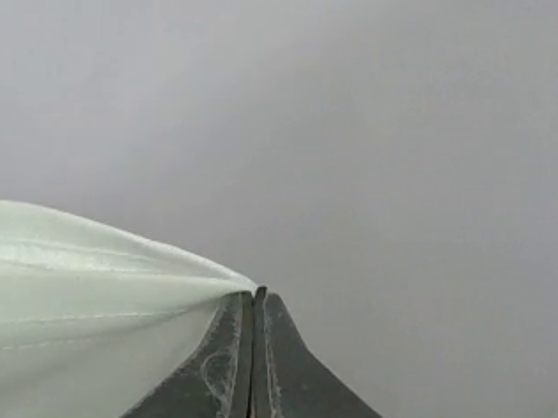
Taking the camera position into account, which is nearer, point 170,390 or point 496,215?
point 170,390

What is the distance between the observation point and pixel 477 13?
309mm

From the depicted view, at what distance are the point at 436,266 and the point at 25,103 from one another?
9.18 inches

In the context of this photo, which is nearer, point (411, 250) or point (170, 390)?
point (170, 390)

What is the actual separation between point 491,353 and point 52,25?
1.051 ft

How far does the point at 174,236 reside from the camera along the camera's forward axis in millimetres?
363

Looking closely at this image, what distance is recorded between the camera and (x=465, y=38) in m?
0.316

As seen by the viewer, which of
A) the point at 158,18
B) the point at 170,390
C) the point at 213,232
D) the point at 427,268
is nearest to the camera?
the point at 170,390

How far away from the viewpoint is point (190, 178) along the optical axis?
0.344 metres

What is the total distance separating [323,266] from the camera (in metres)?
0.385

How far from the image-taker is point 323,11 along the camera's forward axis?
0.997 feet

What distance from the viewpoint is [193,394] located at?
0.090m

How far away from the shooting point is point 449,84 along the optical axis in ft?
1.075

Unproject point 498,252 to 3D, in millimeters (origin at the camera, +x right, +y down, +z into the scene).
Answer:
(122, 24, 389)

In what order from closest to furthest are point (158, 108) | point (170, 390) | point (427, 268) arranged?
point (170, 390), point (158, 108), point (427, 268)

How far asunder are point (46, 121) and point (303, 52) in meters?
0.123

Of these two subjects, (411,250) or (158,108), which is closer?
(158,108)

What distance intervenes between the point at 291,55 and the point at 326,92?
25 millimetres

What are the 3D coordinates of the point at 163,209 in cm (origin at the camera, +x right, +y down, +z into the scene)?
(-5.9, 0.1, 35.3)

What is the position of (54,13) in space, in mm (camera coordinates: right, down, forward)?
(-96, -83, 293)

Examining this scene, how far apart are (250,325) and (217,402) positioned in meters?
0.036

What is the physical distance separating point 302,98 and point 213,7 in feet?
0.193

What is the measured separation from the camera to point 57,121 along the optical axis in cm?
32.0
